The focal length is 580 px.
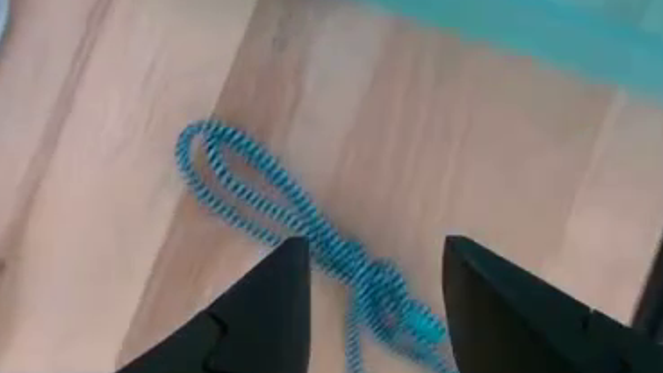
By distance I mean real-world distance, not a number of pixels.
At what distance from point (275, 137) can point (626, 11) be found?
14.3 centimetres

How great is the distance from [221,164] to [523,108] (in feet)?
0.37

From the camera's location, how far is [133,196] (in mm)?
187

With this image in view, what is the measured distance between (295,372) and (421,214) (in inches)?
5.14

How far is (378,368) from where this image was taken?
21.2 cm

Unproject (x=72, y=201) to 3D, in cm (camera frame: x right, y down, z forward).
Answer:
(-8.2, 0.5, 18.2)

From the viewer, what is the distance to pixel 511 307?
0.08 metres

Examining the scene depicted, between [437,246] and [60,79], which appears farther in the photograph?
[437,246]

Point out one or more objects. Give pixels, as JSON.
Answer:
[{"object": "thin blue-and-black braided cable", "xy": [282, 207]}]

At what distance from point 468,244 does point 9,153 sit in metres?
0.14

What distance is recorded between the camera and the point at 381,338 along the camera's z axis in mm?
208

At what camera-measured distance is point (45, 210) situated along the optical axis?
7.12 inches

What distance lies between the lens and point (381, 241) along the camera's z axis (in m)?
0.21

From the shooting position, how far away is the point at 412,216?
0.685 feet

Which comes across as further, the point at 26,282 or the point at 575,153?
the point at 575,153

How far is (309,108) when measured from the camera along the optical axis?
19.6cm

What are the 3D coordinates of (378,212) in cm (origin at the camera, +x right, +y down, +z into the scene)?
(1.6, 0.9, 20.6)

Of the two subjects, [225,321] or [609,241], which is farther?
[609,241]
